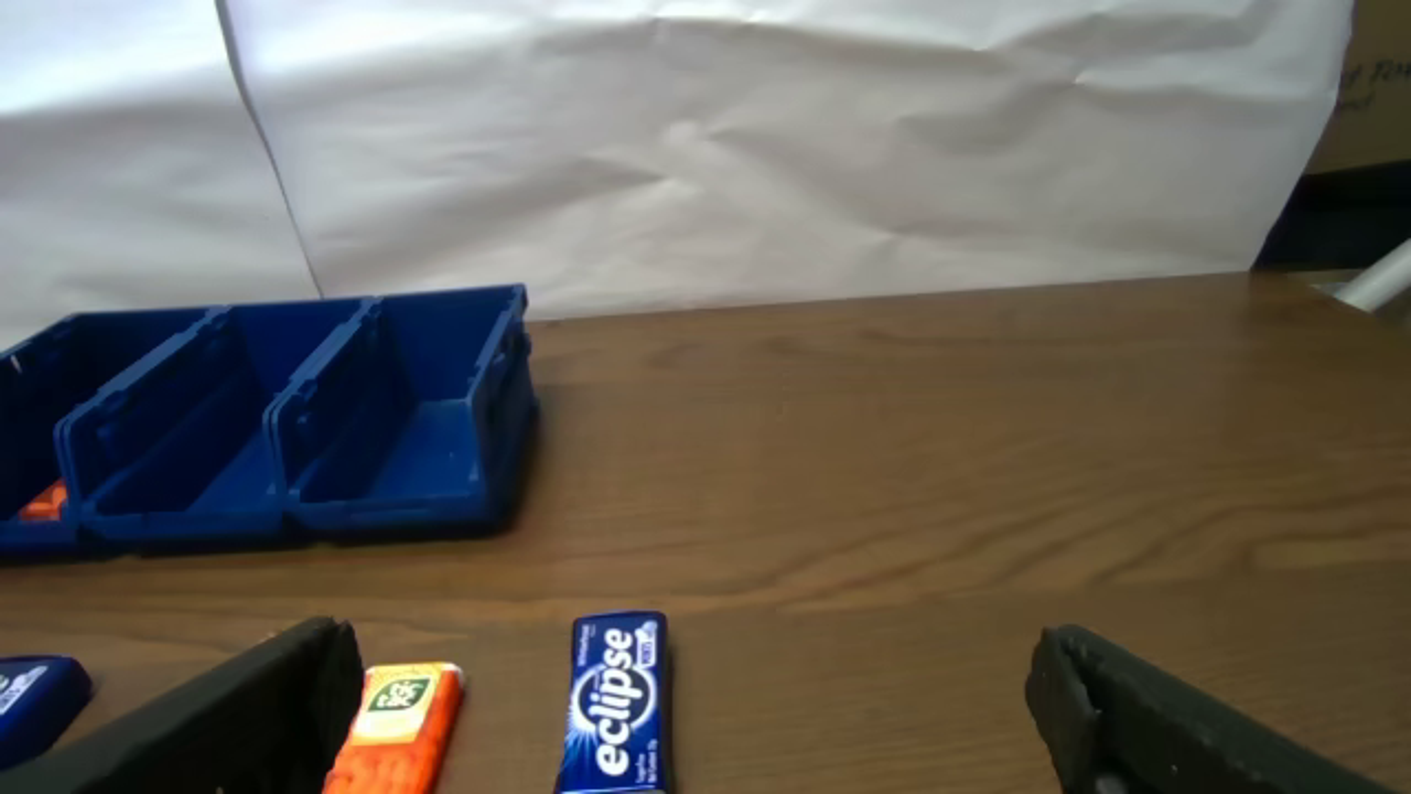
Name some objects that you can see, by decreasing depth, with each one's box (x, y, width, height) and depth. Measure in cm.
1. blue plastic bin: [271, 287, 267, 249]; 49.3 cm
2. blue plastic bin: [0, 309, 205, 247]; 43.0 cm
3. blue plastic bin: [60, 300, 306, 247]; 40.2 cm
4. orange tic tac box: [324, 662, 139, 132]; 25.7 cm
5. blue eclipse gum pack: [556, 611, 114, 183]; 24.8 cm

